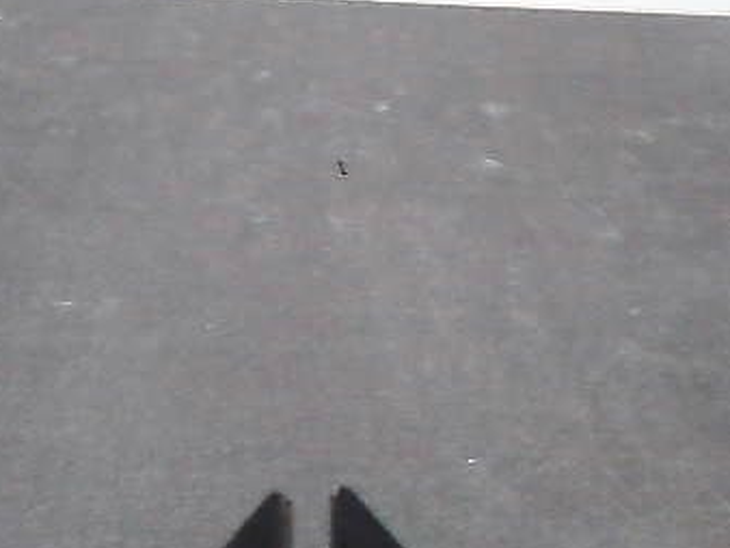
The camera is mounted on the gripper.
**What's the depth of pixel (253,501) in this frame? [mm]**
287 mm

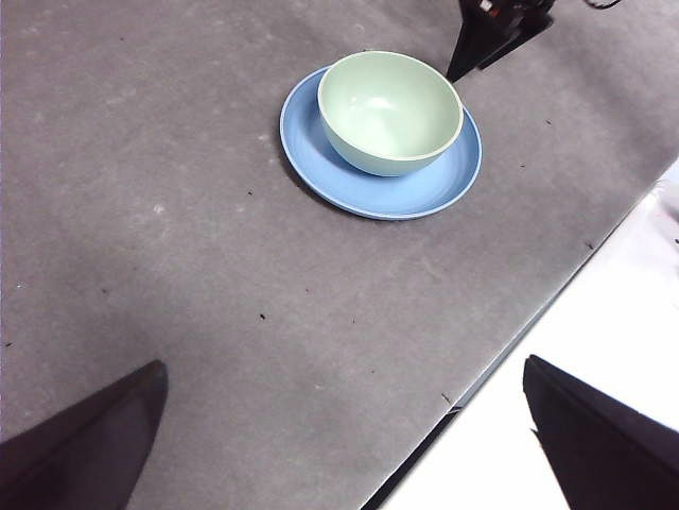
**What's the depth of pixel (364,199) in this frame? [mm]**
448 mm

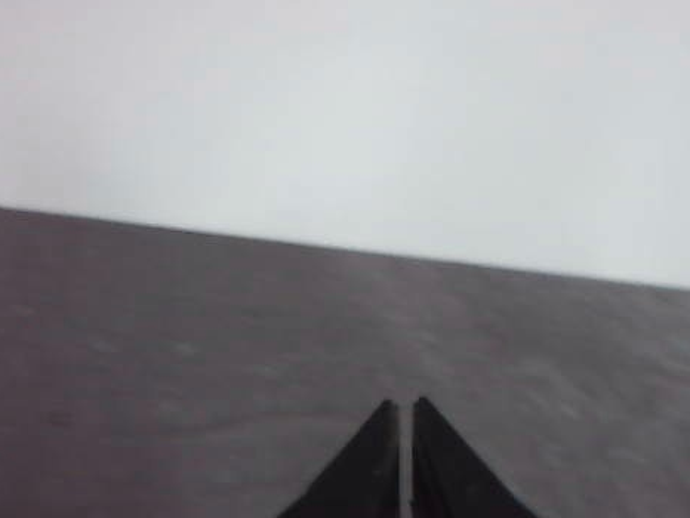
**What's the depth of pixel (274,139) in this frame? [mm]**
748 mm

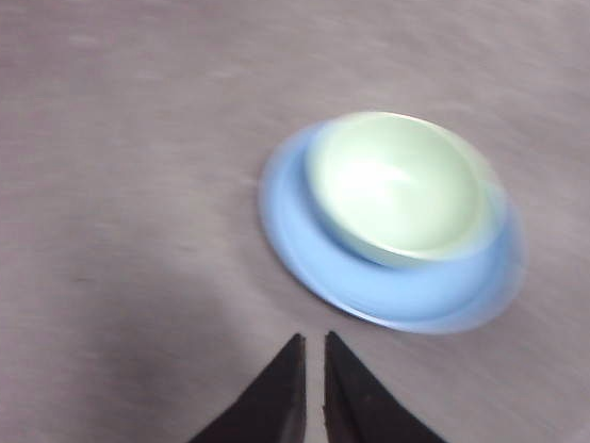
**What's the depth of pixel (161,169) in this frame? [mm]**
414 mm

